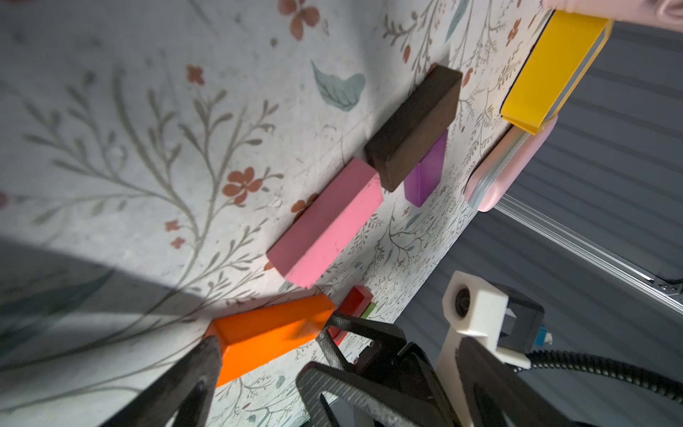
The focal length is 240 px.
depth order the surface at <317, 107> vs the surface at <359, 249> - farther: The surface at <359, 249>.
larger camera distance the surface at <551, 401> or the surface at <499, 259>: The surface at <499, 259>.
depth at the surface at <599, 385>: 562mm.
